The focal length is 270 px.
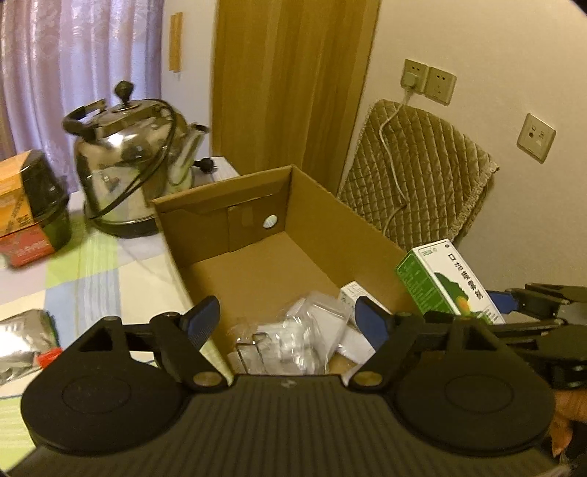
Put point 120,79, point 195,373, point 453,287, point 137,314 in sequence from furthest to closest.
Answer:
point 120,79 > point 137,314 > point 453,287 > point 195,373

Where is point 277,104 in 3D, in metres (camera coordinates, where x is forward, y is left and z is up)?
(0.665, 0.029, 0.342)

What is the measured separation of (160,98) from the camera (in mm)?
1141

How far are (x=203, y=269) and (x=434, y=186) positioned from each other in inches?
22.55

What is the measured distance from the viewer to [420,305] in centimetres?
19.1

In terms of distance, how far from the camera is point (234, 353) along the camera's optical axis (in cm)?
28.4

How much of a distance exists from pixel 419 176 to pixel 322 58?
41.5 cm

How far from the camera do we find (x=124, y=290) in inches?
13.34

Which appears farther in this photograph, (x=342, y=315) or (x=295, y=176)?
(x=295, y=176)

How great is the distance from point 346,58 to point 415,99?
9.23 inches

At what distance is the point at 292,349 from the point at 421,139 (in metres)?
0.607

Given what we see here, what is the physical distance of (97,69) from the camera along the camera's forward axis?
0.860m

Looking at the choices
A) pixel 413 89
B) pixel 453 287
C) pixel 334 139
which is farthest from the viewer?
pixel 334 139

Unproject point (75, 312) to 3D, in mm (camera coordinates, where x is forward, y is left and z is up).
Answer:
(293, 305, -111)

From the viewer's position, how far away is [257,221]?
0.422 m

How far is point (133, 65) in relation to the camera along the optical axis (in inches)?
37.55

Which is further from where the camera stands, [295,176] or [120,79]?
[120,79]

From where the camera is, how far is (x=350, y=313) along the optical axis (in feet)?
1.094

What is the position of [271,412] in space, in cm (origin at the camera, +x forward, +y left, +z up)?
(5.0, 0.4, -3.8)

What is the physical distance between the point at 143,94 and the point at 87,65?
35.0cm

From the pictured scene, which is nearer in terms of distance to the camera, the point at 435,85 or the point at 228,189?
the point at 228,189

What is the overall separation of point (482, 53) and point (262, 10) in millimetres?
535

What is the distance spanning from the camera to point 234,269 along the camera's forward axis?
401 mm
